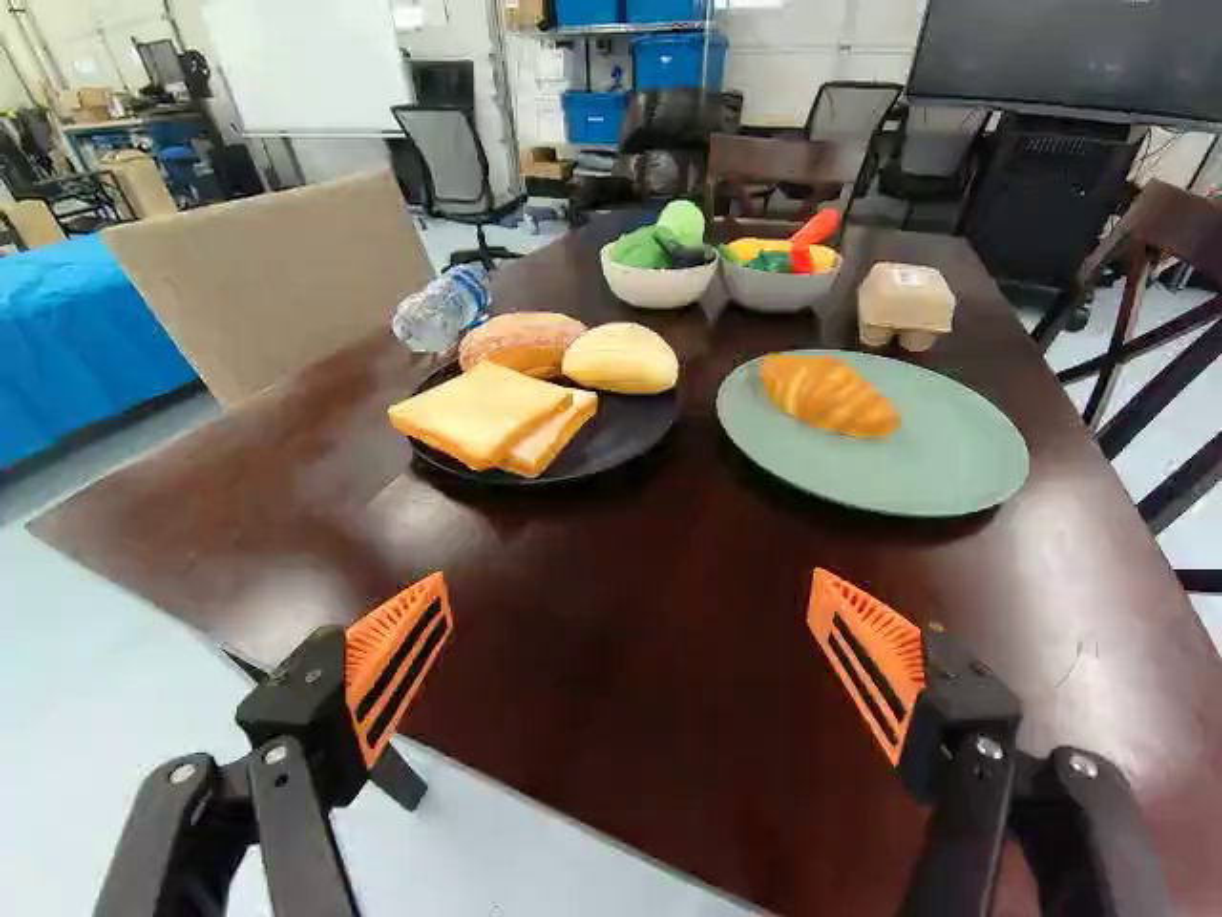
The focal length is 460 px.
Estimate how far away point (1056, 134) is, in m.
2.163
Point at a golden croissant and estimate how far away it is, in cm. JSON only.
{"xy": [831, 396], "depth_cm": 40.5}
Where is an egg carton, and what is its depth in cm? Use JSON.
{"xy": [905, 300], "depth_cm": 51.6}
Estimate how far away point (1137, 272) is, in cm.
73.9
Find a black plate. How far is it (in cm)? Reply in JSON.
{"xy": [642, 434], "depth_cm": 40.5}
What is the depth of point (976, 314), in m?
0.629
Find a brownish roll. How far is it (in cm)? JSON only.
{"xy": [520, 344], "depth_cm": 45.3}
